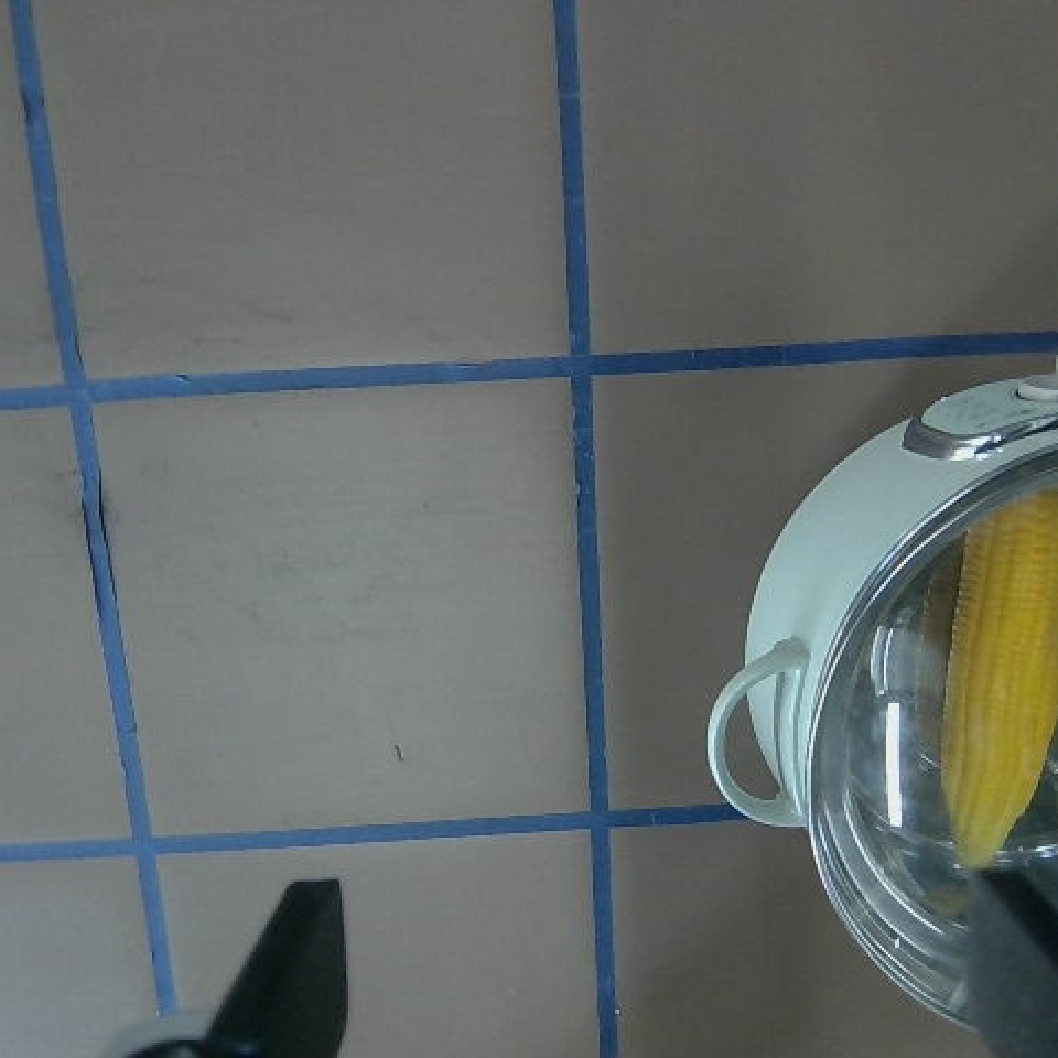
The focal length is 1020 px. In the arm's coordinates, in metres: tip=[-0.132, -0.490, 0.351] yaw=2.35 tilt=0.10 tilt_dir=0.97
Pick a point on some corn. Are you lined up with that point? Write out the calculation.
Corn: pixel (1030, 552)
Going straight down, the gripper lands at: (579, 505)
Gap right in the picture ≈ 0.182 m
Gap up in the picture ≈ -0.005 m
Picture right, in the arm's axes = (cos(yaw), sin(yaw)) = (cos(2.35), sin(2.35)) = (-0.703, 0.711)
Picture up, in the arm's axes = (-sin(yaw), cos(yaw)) = (-0.711, -0.703)
Move = gap right · picture right + gap up · picture up = 0.182 · (-0.703, 0.711) + (-0.005) · (-0.711, -0.703) = (-0.124, 0.133) m
Goal = tip + move = (-0.132, -0.490) + (-0.124, 0.133) = (-0.256, -0.357) m
Length of the move = √((-0.124)² + 0.133²) = 0.182 m
Lined up (within 0.02 m)? 0.182 ≥ 0.02, so no
